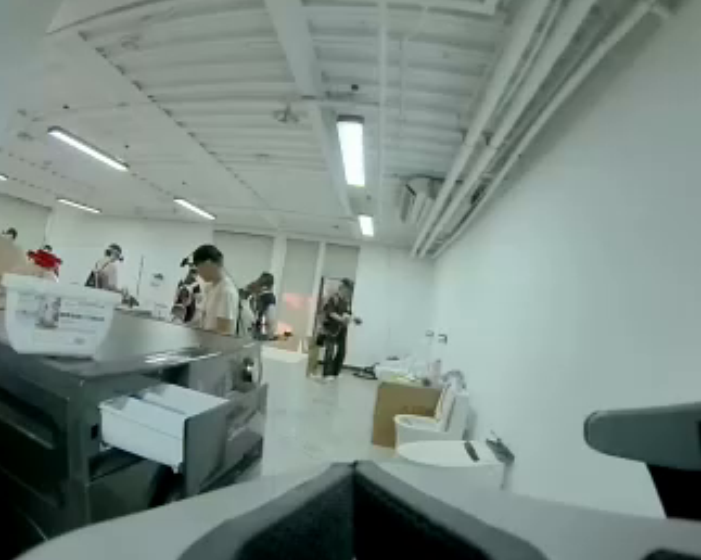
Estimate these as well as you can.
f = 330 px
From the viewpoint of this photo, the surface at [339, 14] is 158 centimetres away.
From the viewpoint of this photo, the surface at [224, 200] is 435 centimetres away.
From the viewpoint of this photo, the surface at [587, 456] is 107 centimetres away.
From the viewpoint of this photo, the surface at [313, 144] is 321 centimetres away.
